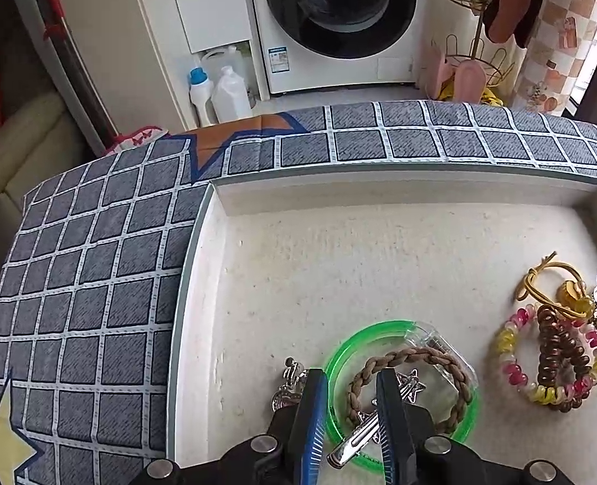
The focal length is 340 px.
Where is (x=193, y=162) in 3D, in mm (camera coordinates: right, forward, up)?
(-92, 282, 70)

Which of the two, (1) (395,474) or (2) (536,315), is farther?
(2) (536,315)

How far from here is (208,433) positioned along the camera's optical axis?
157 millimetres

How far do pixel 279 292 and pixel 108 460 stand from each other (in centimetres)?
15.5

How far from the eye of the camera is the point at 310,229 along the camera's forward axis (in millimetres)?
220

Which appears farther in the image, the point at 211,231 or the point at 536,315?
the point at 211,231

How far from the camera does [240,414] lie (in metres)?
0.161

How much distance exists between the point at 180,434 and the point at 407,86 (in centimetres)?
145.5

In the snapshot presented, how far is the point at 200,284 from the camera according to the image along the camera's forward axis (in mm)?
190

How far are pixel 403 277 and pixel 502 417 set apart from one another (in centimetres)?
9.8

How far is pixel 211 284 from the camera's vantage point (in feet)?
0.664

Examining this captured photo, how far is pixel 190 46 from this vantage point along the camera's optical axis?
110.0cm

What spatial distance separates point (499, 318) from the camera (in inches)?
6.52

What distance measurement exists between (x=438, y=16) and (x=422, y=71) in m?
0.242

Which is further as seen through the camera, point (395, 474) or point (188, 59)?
point (188, 59)

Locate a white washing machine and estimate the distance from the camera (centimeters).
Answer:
(341, 2), 88.6 centimeters

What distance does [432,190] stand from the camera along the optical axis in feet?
0.692

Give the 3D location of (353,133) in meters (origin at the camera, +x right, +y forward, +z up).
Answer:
(0.042, 0.270, 0.091)
